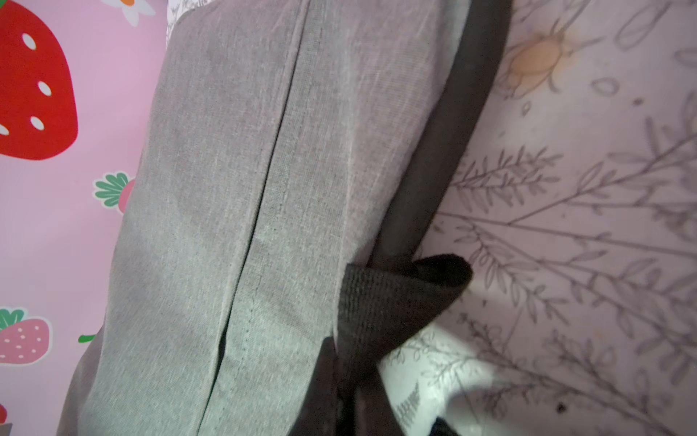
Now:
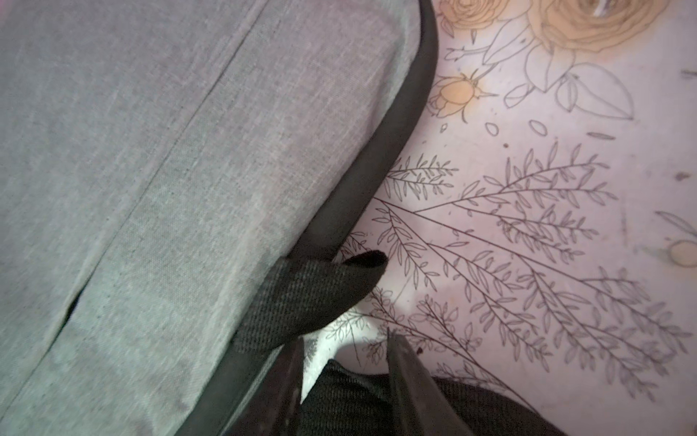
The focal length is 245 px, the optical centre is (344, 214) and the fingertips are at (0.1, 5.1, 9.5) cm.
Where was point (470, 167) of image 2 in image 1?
[581, 147]
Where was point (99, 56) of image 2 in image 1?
[202, 135]
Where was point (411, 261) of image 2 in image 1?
[520, 286]
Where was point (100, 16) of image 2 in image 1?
[198, 105]
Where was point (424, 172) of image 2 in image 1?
[511, 171]
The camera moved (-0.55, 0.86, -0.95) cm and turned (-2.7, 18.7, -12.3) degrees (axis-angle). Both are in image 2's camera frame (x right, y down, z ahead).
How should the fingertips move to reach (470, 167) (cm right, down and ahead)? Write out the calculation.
Match in image 1: (581, 147)
Lens distortion: small
Without the rotation = (581, 147) rotated by (2.7, -18.7, 12.3) degrees = (469, 184)
Parallax in y = 184 - 167 = 17 px
Pixels from centre = 184 - 214 = -30 px
Depth = (focal length × move down - pixels from centre × move ahead) / parallax = (245 × 0.86 - (-30) × (-0.95)) / 17 = (210.7 - 28.5) / 17 = 182.2 / 17 = 10.7 cm
Right of the camera ≈ 5.5 cm
Down from the camera ≈ -1.9 cm
From the fingertips = (right, down, depth) - fingertips = (5.5, -1.9, 10.7) - (0.1, 5.1, 9.5) = (5.4, -7.0, 1.2) cm
Is that point where the fingertips would close? no
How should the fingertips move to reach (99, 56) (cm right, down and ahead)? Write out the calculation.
Match in image 1: (202, 135)
Lens distortion: small
Without the rotation = (202, 135) rotated by (2.7, -18.7, 12.3) degrees = (91, 48)
Parallax in x = 91 - 99 = -8 px, too small to triangulate
Depth ≈ 11.0 cm
Right of the camera ≈ -11.1 cm
Down from the camera ≈ -6.7 cm
From the fingertips = (right, down, depth) - fingertips = (-11.1, -6.7, 11.0) - (0.1, 5.1, 9.5) = (-11.2, -11.8, 1.5) cm
Is that point where the fingertips would close? no
